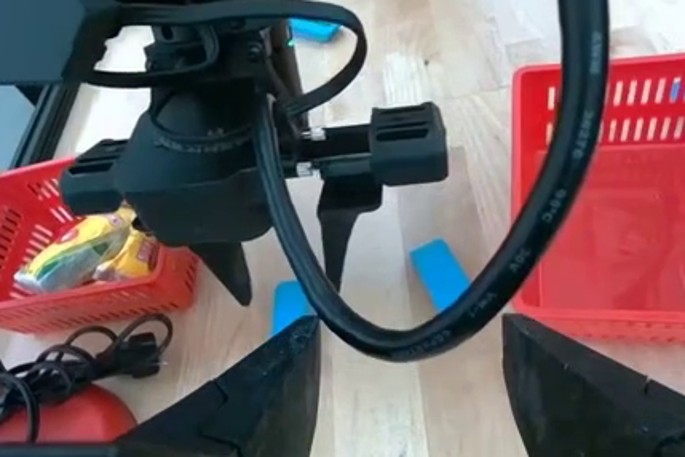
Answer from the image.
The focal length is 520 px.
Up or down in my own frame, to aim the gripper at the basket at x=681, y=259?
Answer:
Down.
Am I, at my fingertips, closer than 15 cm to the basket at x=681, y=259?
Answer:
No.
